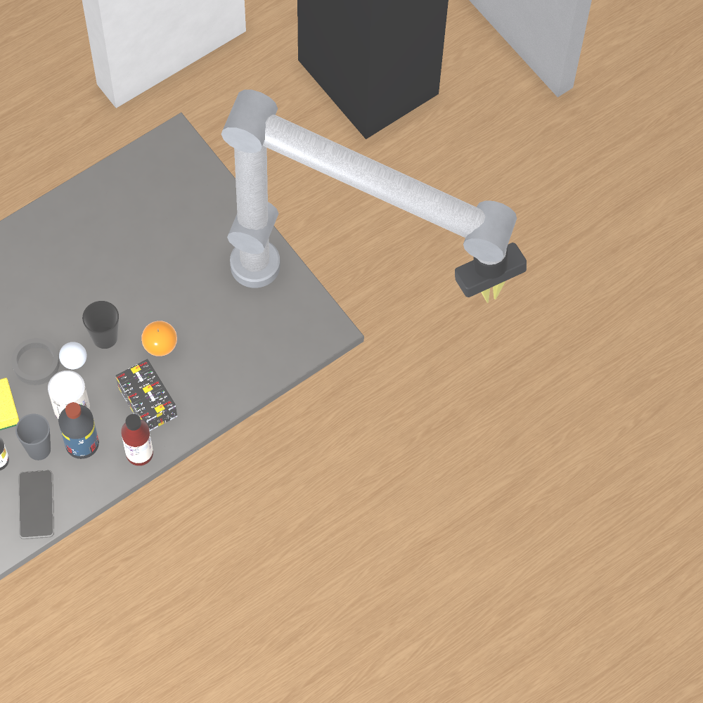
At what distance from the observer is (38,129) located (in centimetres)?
537.9

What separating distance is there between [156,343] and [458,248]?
136.6 centimetres

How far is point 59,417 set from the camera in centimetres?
394.6

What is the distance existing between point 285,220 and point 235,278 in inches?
42.49

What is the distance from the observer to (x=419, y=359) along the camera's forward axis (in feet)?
16.742

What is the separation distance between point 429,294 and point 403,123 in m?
0.527

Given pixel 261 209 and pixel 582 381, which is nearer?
pixel 261 209

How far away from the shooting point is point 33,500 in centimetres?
399.0

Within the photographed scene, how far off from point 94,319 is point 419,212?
78.2 centimetres

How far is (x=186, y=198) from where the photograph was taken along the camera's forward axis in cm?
430.5

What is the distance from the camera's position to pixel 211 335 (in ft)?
13.663

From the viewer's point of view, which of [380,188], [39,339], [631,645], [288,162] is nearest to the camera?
[380,188]

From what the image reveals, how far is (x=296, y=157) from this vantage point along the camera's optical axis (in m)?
3.715

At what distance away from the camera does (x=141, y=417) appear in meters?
4.013

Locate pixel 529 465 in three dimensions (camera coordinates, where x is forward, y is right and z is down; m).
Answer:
(4.982, 0.444, 0.284)

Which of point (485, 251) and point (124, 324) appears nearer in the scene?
point (485, 251)

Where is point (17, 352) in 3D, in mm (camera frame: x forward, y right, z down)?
(4113, -691, 2)
